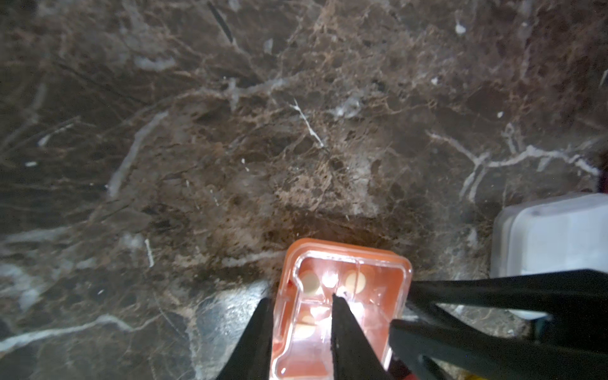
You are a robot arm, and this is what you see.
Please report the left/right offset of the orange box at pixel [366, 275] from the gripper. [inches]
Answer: Right by 1.4 inches
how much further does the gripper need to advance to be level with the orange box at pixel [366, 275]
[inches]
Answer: 0.8 inches
